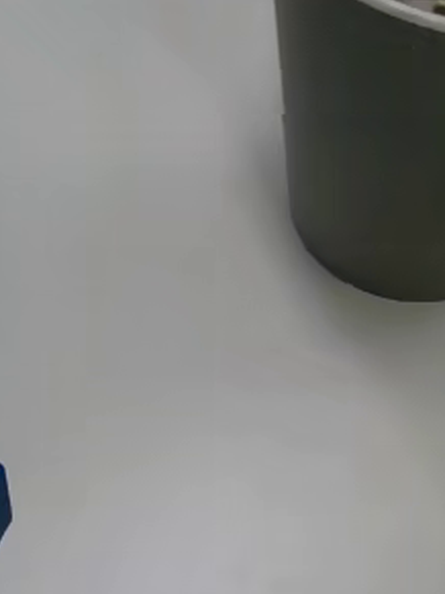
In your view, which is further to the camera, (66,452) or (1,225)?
(1,225)

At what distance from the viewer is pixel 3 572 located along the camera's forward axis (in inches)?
15.75

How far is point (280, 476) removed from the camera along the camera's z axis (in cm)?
43.0

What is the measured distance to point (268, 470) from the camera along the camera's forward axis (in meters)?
0.432

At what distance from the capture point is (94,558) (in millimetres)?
405

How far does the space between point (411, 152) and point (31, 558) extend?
26.5 cm

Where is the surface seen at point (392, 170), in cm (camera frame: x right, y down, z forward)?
(8.1, -6.1, 37.5)

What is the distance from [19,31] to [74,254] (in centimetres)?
21.5

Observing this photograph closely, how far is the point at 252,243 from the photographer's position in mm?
512

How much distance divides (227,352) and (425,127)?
0.188 m

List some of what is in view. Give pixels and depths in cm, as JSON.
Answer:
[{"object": "gray bin", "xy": [437, 123], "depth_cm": 33.3}]

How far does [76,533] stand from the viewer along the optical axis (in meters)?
0.411

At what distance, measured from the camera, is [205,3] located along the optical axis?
633 mm

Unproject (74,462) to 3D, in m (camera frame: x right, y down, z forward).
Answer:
(-0.076, 0.085, 0.431)

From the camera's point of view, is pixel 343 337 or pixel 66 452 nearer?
pixel 66 452

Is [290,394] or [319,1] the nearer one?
[319,1]

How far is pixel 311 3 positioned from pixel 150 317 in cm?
22.2

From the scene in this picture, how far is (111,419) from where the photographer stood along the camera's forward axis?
0.445m
